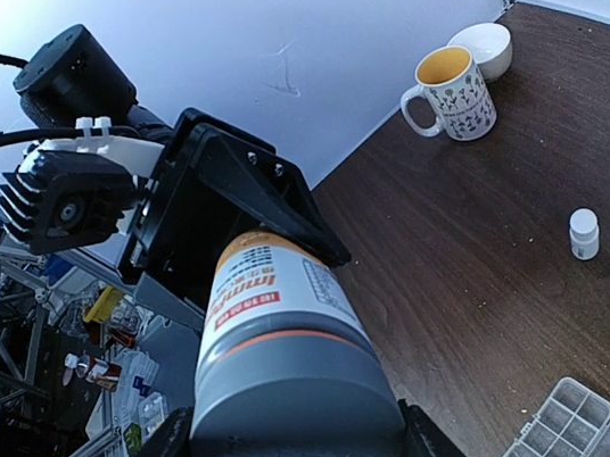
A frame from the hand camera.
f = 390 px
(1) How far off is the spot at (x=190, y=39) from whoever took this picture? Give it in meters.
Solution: approximately 0.541 meters
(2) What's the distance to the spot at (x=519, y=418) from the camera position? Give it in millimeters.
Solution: approximately 313 millimeters
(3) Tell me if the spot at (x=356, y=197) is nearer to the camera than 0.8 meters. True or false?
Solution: true
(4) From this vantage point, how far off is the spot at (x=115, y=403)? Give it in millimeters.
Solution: approximately 709 millimeters
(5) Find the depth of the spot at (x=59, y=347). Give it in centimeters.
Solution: approximately 305.8 centimeters
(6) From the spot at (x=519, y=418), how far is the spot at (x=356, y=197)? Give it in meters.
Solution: approximately 0.413 meters
